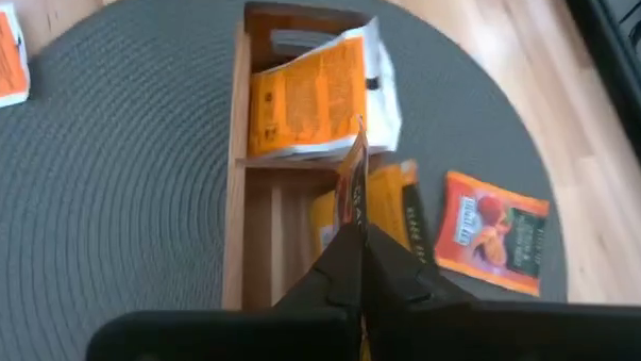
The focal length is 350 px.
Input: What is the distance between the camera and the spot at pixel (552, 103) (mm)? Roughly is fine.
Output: around 274mm
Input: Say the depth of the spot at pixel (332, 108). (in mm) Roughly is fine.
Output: around 172mm
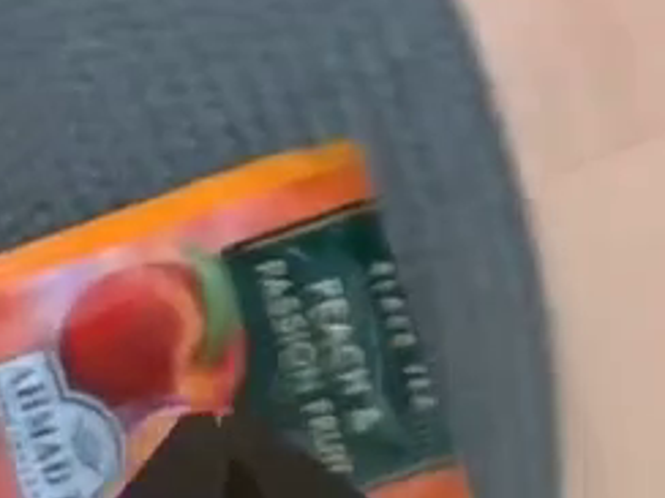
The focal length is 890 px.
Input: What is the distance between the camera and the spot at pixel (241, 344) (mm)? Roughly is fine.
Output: around 134mm
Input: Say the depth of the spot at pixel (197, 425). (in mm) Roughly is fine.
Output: around 99mm
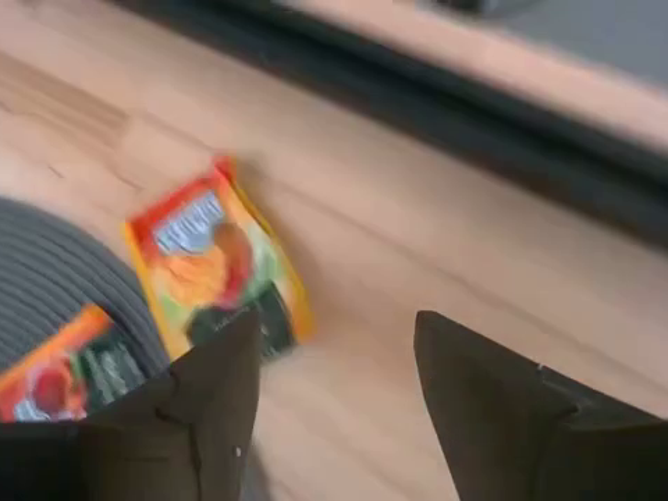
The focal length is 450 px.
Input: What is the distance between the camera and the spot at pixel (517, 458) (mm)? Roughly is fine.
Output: around 69mm
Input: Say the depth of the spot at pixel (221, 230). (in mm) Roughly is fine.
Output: around 162mm
